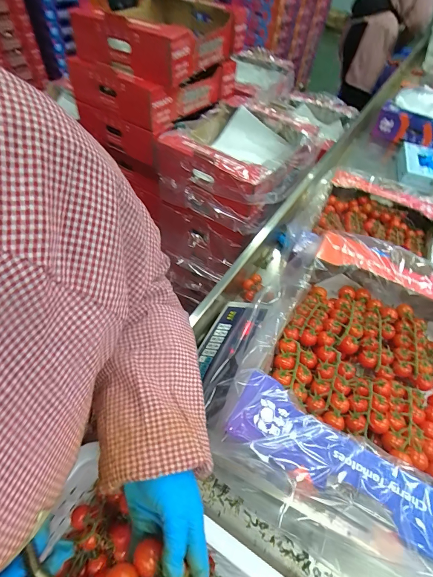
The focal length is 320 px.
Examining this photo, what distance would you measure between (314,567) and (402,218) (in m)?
0.82

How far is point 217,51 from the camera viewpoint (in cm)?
90.7

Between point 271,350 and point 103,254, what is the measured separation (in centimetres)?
28.3

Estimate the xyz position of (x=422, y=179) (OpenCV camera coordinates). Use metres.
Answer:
(0.715, -0.379, 1.109)

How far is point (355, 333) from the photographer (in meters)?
0.49

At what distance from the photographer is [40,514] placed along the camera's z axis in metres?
0.22

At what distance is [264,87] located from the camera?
1274 millimetres

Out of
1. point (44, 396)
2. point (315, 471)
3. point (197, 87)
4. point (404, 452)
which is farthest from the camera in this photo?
point (197, 87)

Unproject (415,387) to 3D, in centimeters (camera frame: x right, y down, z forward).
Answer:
(28.4, 14.1, 45.7)

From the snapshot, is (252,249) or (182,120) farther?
(182,120)

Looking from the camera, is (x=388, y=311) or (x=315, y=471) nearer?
(x=315, y=471)

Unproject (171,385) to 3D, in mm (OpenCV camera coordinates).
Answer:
(-44, 95, 315)

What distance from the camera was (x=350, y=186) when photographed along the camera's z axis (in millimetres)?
914

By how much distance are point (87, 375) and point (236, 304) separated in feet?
1.46

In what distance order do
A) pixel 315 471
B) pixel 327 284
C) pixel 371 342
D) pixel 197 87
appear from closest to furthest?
pixel 315 471 < pixel 371 342 < pixel 327 284 < pixel 197 87

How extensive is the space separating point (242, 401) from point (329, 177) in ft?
2.59

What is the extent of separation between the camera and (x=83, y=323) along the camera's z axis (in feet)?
0.75

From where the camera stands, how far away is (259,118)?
3.425ft

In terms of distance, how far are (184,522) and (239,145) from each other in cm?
106.6

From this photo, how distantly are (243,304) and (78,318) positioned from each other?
45.4 cm

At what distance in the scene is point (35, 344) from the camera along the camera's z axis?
19.7cm

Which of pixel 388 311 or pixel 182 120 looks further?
pixel 182 120

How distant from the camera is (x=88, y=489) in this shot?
1.359ft
